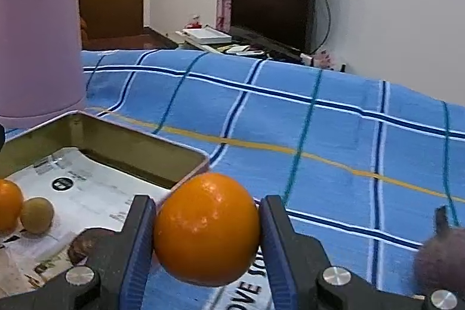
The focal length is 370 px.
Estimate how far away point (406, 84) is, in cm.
139.3
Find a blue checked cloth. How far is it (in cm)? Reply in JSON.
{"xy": [354, 151], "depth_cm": 34.0}
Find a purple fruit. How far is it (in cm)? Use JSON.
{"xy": [453, 258], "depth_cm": 16.5}
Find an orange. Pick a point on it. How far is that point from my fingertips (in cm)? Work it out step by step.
Where the fingertips would meet: pixel (206, 212), depth: about 12.9 cm
Orange: pixel (208, 223), depth: about 10.3 cm
Ahead = object depth - fingertip depth = 10.3 - 12.9 = -2.6 cm
Right of the fingertips: about 0.0 cm
Down from the fingertips: about -0.4 cm
Straight-line distance = sqrt(ahead^2 + right^2 + down^2) = sqrt((-2.6)^2 + 0.0^2 + (-0.4)^2) = 2.6 cm
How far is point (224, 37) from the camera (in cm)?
233.0
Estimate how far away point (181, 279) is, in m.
0.105
